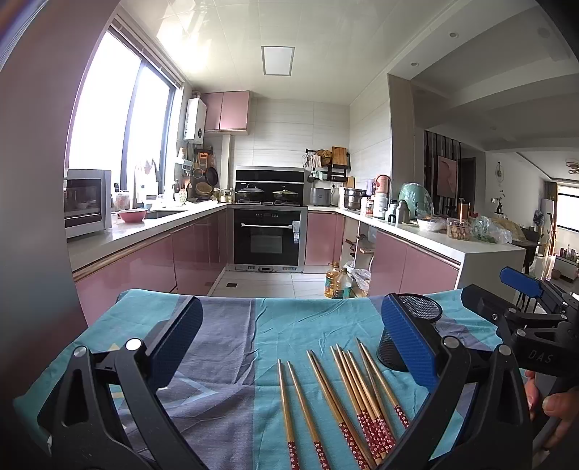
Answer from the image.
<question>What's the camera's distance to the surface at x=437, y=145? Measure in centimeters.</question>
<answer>305 centimetres</answer>
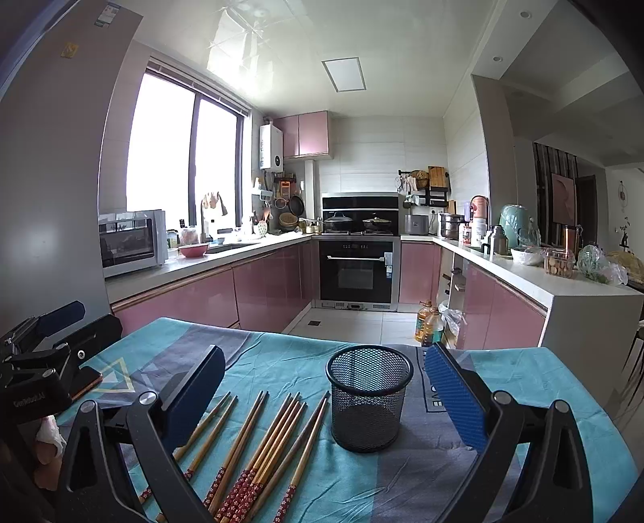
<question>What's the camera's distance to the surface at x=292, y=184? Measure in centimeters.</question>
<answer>289 centimetres</answer>
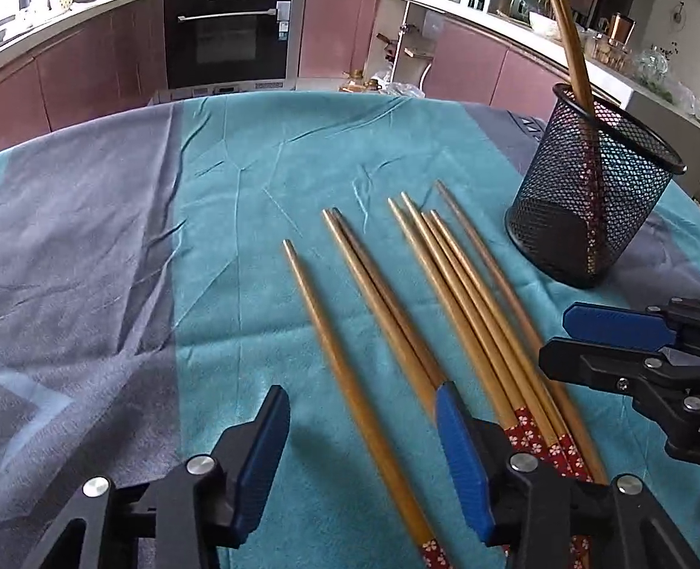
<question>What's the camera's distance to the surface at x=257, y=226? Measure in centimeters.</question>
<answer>19 centimetres</answer>
